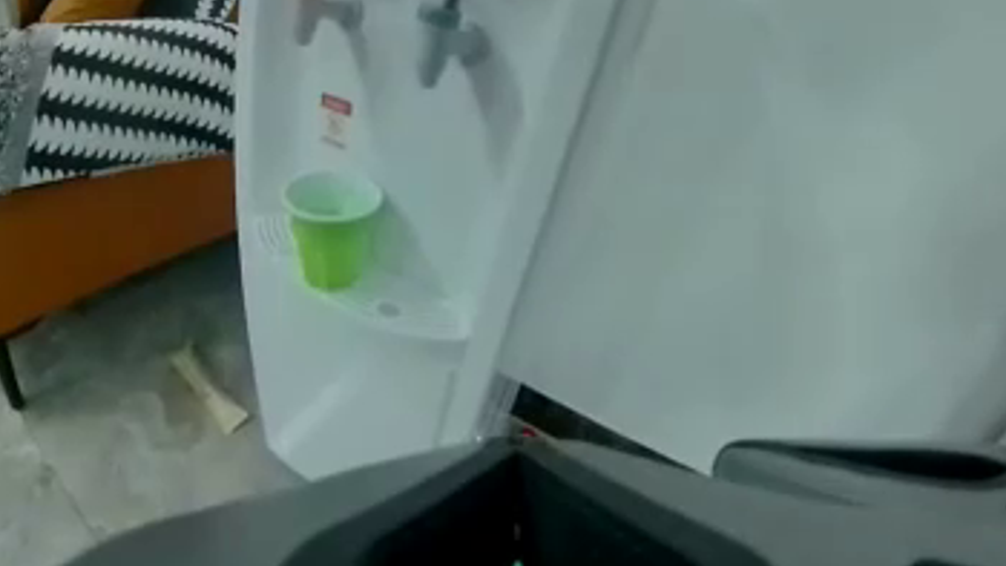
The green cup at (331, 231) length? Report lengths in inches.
About 3.8 inches
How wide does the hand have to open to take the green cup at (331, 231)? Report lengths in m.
About 0.058 metres
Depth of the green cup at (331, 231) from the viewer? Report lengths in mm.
About 290 millimetres
